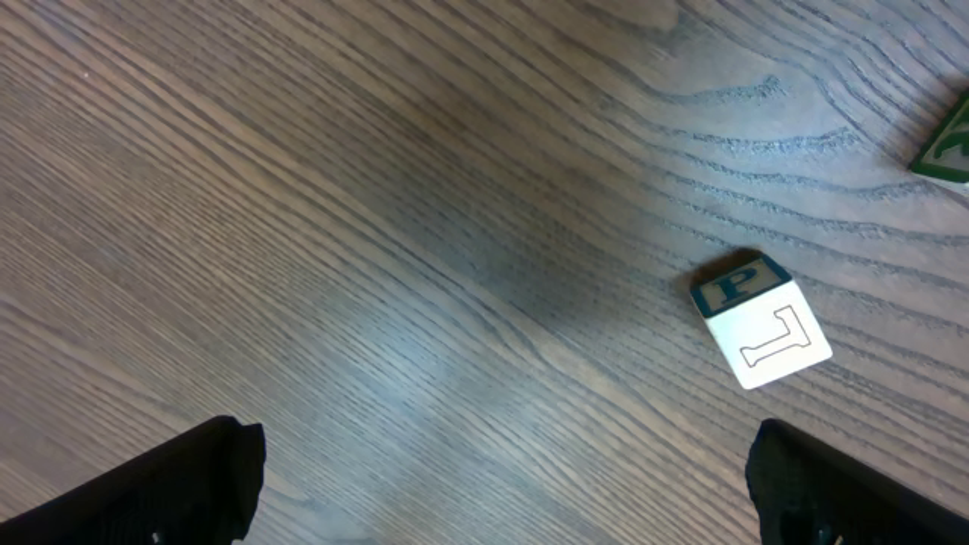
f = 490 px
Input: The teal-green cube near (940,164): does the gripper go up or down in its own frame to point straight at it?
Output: up
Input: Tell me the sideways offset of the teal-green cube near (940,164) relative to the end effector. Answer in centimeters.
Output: 13.7 cm to the right
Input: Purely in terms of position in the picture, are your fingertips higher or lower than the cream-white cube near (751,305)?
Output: lower
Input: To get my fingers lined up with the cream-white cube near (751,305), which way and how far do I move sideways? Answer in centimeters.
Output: 8.5 cm to the right
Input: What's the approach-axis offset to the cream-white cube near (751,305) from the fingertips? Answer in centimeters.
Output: about 6.5 cm
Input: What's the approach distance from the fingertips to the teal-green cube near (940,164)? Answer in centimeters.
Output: about 7.5 cm
